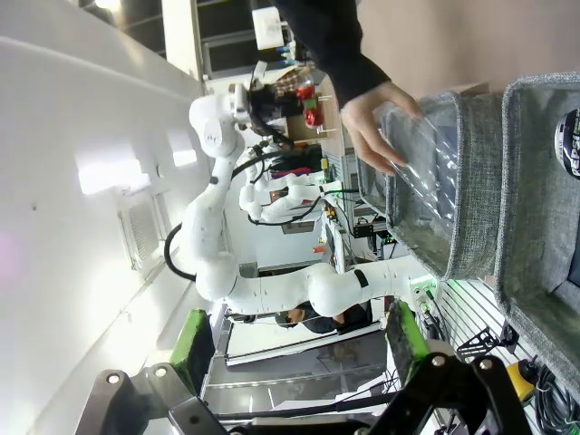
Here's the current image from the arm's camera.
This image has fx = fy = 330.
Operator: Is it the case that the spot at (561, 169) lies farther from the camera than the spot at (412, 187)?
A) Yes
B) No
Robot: B
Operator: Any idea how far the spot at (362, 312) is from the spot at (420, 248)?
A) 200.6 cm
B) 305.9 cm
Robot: B
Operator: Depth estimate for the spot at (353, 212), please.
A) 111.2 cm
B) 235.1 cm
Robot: B
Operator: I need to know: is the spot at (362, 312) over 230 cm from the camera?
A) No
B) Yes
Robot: B
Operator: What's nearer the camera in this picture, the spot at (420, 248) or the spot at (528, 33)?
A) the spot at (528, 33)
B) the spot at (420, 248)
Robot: A
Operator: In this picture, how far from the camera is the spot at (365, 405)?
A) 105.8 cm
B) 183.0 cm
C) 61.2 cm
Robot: C
